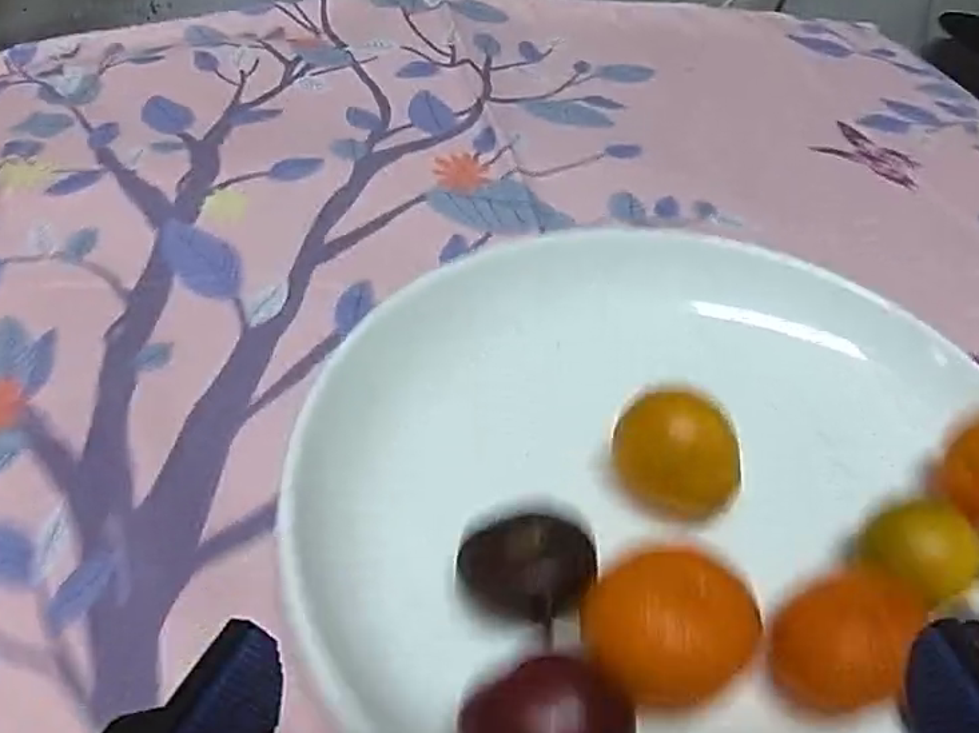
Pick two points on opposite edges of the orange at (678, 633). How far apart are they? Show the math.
True span: about 4.0 cm
Endpoints: (611, 566), (727, 682)
Apparent span = sqrt((727 - 611)^2 + (682 - 566)^2) = 164 px
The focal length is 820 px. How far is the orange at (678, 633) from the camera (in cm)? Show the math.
Depth = focal length * true span / apparent span = 820 * 4.0 / 164 = 20.0 cm
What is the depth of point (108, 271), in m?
0.291
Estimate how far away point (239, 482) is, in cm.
23.9
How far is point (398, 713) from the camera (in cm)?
18.0
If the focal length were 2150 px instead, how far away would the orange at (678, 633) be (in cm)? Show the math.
Depth = focal length * true span / apparent span = 2150 * 4.0 / 164 = 52.4 cm
